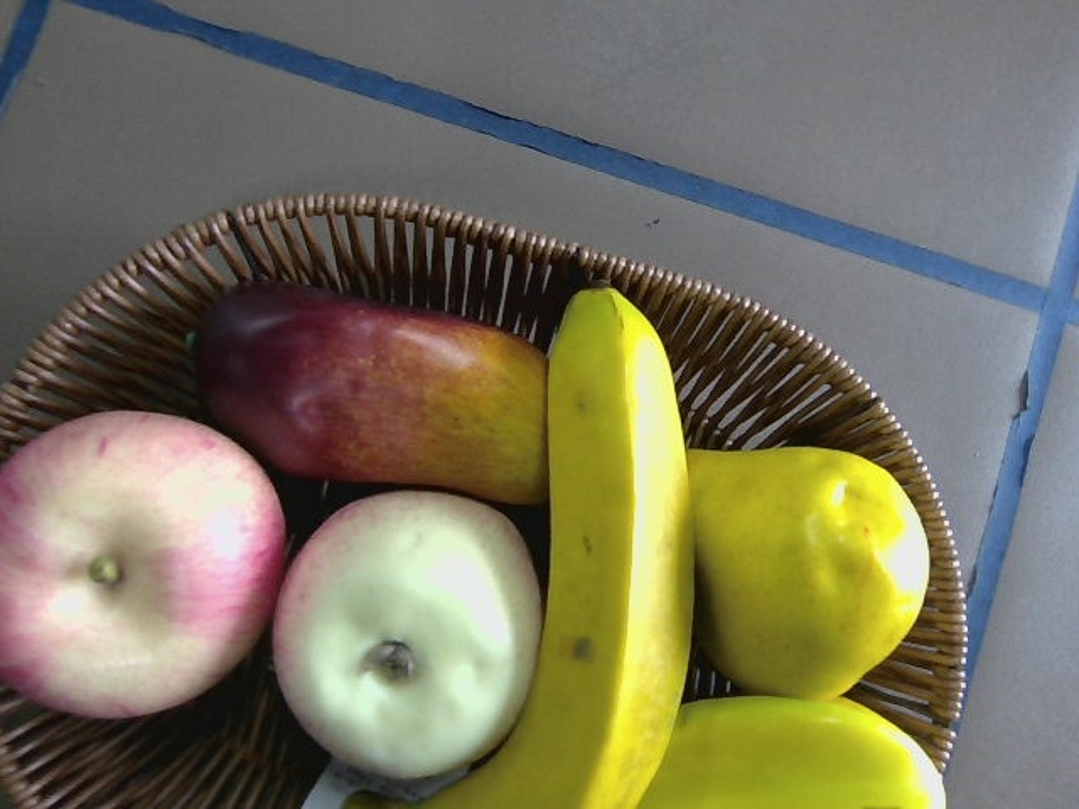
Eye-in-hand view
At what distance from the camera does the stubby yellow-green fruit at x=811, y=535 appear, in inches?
8.0 inches

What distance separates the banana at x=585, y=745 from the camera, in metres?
0.190 metres

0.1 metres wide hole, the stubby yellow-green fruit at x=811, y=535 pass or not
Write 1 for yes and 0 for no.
1

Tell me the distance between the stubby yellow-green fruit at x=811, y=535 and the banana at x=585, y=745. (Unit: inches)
3.1 inches

